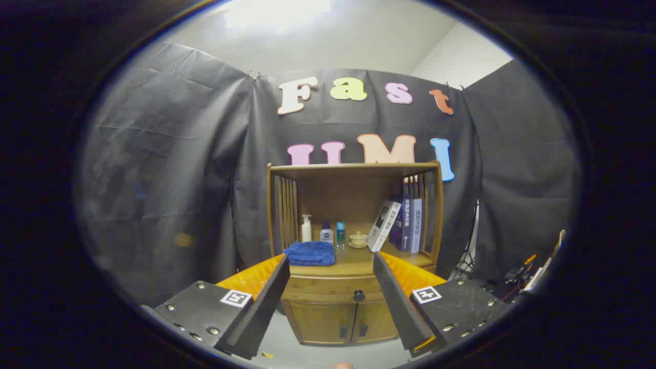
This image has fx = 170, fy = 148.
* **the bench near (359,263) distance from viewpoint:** 53.7 centimetres
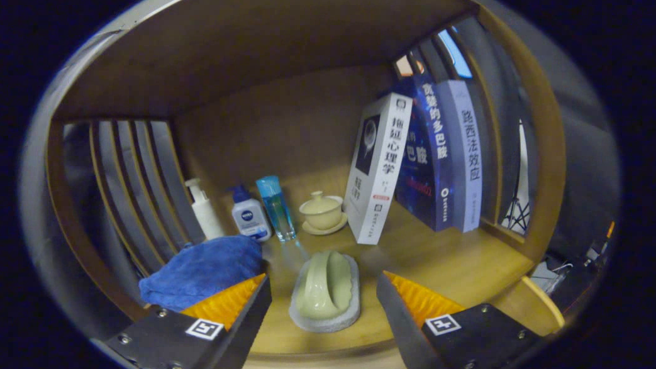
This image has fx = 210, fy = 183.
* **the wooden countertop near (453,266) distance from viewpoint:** 19.2 centimetres
